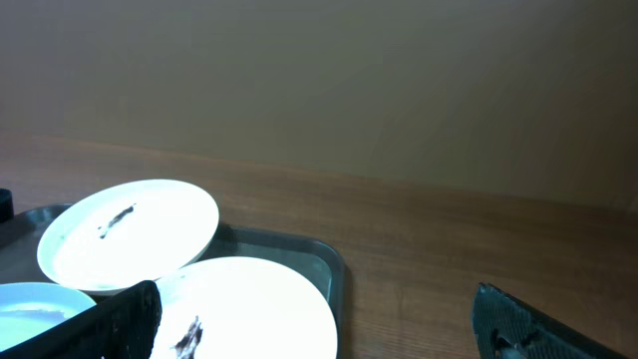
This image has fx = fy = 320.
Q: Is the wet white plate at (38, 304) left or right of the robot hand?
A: Confirmed: left.
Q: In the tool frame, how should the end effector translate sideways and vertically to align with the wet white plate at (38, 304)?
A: It's 250 mm left and 151 mm down.
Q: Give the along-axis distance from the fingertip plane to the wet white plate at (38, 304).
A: Estimated 140 mm.
